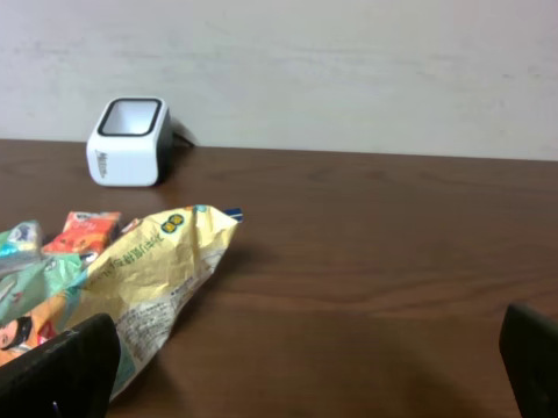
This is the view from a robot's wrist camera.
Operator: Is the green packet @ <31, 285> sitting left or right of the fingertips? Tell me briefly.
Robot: Going by the photo, left.
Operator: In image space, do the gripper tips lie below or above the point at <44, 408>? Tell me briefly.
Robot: The gripper tips appear above the point at <44, 408> in the photo.
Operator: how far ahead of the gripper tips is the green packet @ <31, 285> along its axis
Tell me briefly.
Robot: 16 centimeters along the approach axis.
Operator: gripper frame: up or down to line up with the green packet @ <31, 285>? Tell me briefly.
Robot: Shift down.
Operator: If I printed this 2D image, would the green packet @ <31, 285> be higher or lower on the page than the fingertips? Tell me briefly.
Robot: In the 2D image, the green packet @ <31, 285> appears higher than the fingertips.
